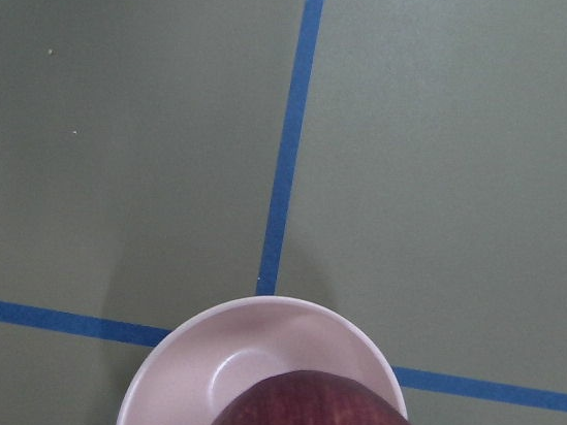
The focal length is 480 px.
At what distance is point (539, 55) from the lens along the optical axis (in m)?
0.26

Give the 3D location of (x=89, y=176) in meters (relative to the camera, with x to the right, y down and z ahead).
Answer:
(-0.095, -0.017, 0.231)

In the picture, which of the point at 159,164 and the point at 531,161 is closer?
the point at 159,164

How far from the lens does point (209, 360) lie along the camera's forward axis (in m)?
0.23

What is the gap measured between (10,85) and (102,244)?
90mm

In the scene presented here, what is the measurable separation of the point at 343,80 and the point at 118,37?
115 millimetres

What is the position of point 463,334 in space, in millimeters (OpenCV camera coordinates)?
(92, 63, 250)

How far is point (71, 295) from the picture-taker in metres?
0.23

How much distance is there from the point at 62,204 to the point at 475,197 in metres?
0.21

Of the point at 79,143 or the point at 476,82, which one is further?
the point at 476,82

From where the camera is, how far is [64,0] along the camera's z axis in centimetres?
23.2

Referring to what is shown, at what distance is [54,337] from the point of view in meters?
0.23

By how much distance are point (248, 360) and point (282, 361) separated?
0.02 m

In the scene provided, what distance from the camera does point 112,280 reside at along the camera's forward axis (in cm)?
23.2

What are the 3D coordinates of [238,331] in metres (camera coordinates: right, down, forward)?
(-0.022, 0.058, 0.233)

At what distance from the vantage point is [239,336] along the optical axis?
0.23 meters

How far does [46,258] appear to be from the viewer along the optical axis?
0.23 m

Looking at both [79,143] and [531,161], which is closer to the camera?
[79,143]

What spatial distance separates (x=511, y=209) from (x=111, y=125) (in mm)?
209

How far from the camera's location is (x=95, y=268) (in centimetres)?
23.1

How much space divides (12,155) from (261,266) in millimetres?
132
